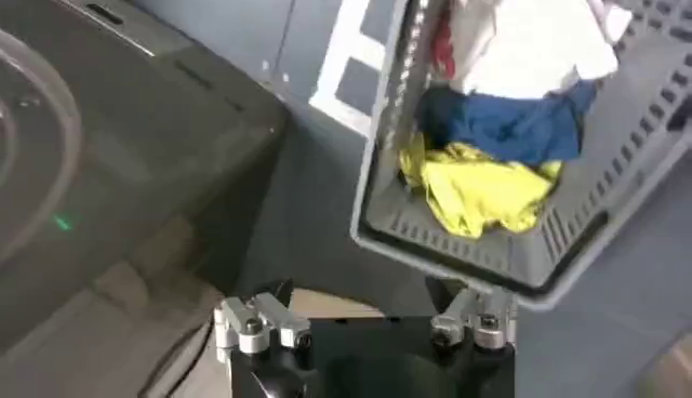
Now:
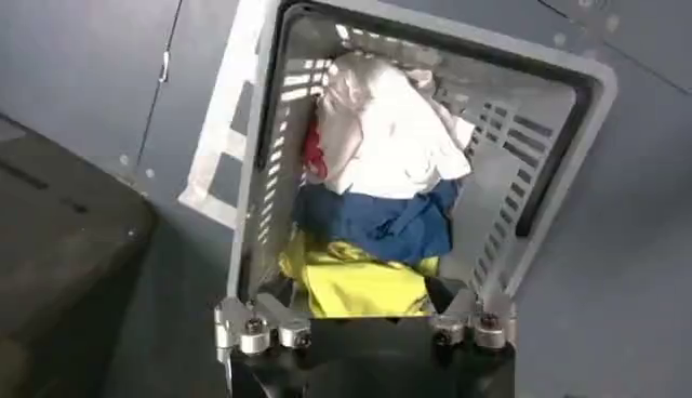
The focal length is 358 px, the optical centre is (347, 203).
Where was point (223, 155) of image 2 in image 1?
[350, 58]
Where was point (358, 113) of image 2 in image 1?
[493, 4]
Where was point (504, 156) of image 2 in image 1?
[667, 44]
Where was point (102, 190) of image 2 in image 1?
[249, 93]
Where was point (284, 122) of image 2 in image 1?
[421, 14]
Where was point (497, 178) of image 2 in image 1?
[653, 70]
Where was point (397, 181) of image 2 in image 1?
[528, 79]
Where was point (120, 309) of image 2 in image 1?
[259, 200]
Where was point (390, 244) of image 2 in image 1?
[512, 146]
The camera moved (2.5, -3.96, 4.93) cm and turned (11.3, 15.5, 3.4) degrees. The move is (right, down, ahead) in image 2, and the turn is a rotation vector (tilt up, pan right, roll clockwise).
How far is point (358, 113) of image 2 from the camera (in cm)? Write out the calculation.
Same point in image 1: (493, 4)
Lens distortion: small
Corrected for the turn = (493, 4) rotated by (-11.3, -15.5, -3.4) degrees = (374, 93)
Disparity in y = 93 - 113 = -20 px
Pixels from centre = 93 - 203 = -110 px
Depth = (focal length * move down - pixels from centre * move ahead) / disparity = (358 * (-3.96) - (-110) * 4.93) / (-20) = (-1417.68 - (-542.3)) / (-20) = -875.38 / (-20) = 43.8 cm
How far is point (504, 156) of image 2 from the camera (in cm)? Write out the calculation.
Same point in image 1: (667, 44)
Lens distortion: small
Corrected for the turn = (667, 44) rotated by (-11.3, -15.5, -3.4) degrees = (506, 129)
Disparity in y = 129 - 156 = -27 px
Pixels from centre = 129 - 203 = -74 px
Depth = (focal length * move down - pixels from centre * move ahead) / disparity = (358 * (-3.96) - (-74) * 4.93) / (-27) = (-1417.68 - (-364.82)) / (-27) = -1052.86 / (-27) = 39.0 cm
